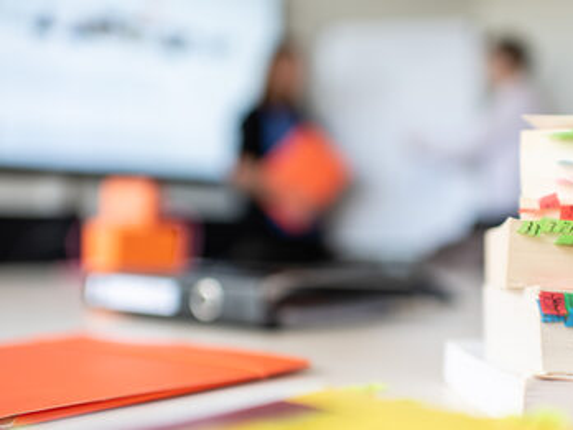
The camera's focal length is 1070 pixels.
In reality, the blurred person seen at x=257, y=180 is 0.34 m wide.
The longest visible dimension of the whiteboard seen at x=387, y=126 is 0.88 m.
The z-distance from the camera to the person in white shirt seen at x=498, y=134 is 3.91 m.
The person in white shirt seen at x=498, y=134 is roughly 0.36 m across.
